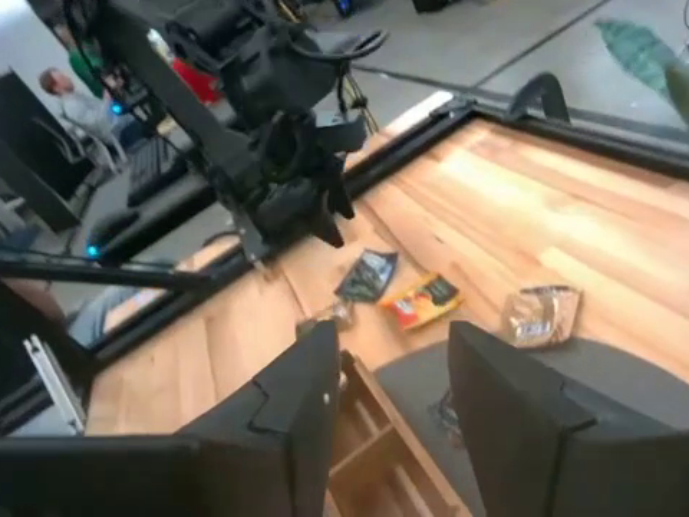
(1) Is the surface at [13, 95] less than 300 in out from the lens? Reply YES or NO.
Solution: YES
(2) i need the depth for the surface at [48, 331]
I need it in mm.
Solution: 665 mm
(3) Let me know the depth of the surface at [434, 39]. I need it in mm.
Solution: 4025 mm
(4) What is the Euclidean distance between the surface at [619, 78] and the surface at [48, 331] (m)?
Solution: 2.573 m
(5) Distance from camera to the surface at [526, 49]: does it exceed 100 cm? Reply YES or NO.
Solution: YES
